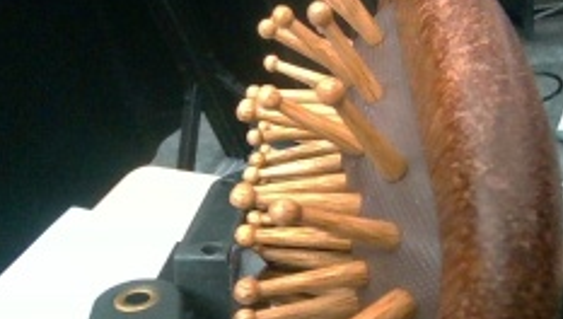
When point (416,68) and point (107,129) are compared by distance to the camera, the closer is point (416,68).
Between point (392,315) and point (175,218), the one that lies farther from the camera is point (175,218).
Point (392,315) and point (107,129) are 1.44 metres apart.
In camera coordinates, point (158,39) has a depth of 1.54 metres.
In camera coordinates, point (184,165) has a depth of 1.50 metres.
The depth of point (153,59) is 1.54 metres.
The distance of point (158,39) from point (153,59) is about 0.06 metres.
